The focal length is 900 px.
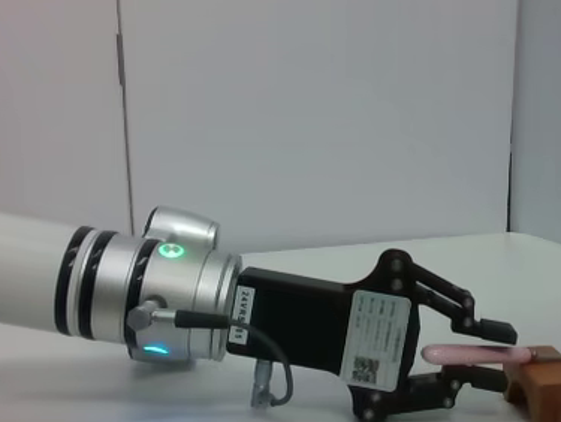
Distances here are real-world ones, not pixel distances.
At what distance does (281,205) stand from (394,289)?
1.486 feet

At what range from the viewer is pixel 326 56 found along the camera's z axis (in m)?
0.90

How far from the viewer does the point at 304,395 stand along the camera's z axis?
517 mm

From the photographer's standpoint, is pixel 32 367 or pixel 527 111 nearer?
pixel 32 367

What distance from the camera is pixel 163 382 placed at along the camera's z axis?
54.5 centimetres

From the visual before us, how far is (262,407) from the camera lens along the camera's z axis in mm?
500

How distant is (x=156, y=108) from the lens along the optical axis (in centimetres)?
86.0

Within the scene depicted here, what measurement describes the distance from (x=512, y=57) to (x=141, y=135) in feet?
1.29

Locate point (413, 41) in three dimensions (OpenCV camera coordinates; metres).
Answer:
(0.135, -0.172, 0.918)

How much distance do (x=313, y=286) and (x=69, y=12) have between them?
46.2 cm

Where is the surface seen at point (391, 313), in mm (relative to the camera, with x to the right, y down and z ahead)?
(56, 53, 459)

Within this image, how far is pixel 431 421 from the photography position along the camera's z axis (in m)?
0.47

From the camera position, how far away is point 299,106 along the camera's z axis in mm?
897

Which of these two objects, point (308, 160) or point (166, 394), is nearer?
point (166, 394)

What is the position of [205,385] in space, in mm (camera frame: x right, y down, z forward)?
(-44, 103, 538)

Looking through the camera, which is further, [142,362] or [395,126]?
[395,126]

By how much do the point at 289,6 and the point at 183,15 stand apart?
0.10 metres

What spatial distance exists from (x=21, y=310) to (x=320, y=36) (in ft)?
1.65

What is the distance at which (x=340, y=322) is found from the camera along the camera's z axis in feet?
1.52

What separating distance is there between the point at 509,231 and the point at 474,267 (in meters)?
0.18

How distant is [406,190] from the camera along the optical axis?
946 mm
